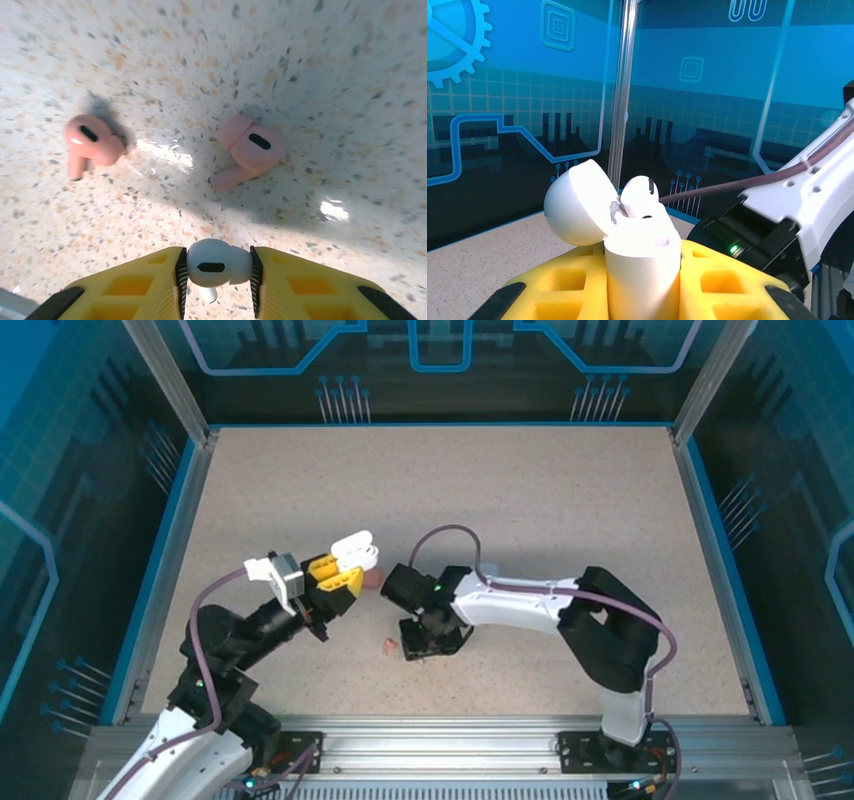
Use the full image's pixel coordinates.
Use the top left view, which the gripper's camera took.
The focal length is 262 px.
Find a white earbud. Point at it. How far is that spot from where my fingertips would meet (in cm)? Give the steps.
Where the fingertips would meet: pixel (218, 259), depth ≈ 9.3 cm
White earbud: pixel (212, 265), depth ≈ 8.3 cm
Forward = object depth - fingertip depth = 8.3 - 9.3 = -1.0 cm
Right of the fingertips ≈ -0.2 cm
Down from the fingertips ≈ -0.2 cm
Straight-line distance = √(forward² + right² + down²) = √((-1.0)² + (-0.2)² + (-0.2)²) = 1.0 cm
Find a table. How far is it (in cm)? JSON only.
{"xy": [334, 67], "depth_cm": 8.0}
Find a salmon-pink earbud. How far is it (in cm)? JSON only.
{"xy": [90, 141], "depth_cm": 9.5}
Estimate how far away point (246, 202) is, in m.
0.104
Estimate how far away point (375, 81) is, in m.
0.079
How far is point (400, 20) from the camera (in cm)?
7.2
